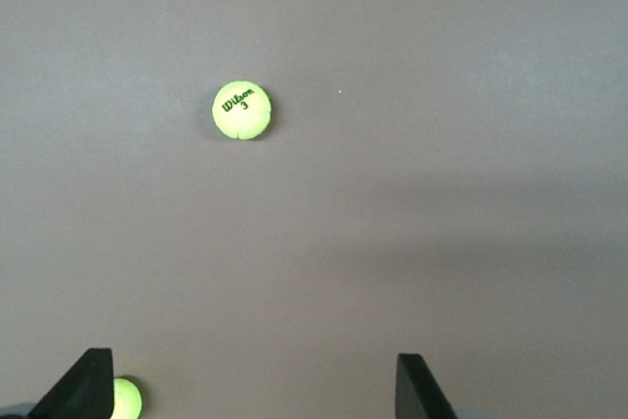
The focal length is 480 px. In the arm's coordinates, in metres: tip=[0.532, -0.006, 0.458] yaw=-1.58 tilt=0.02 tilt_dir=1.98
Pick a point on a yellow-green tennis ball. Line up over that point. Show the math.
Yellow-green tennis ball: pixel (241, 106)
Where the gripper would land: (285, 211)
Offset right in the image ~ -0.047 m
Offset up in the image ~ 0.129 m
Image right, in the arm's axes = (cos(yaw), sin(yaw)) = (cos(-1.58), sin(-1.58)) = (-0.009, -1.000)
Image up, in the arm's axes = (-sin(yaw), cos(yaw)) = (1.000, -0.009)
Move = offset right * image right + offset up * image up = -0.047 * (-0.009, -1.000) + 0.129 * (1.000, -0.009) = (0.129, 0.046) m
Target = tip + move = (0.532, -0.006) + (0.129, 0.046) = (0.661, 0.040) m
Length of the move = sqrt(0.129**2 + 0.046**2) = 0.137 m
Lined up already (within 0.02 m)? 0.137 >= 0.02, so no
